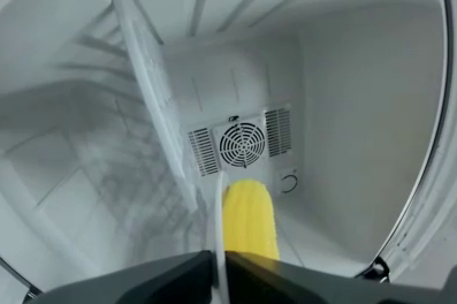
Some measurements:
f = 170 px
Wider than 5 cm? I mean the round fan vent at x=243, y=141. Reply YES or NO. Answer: YES.
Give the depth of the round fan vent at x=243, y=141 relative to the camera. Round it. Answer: 29 cm.
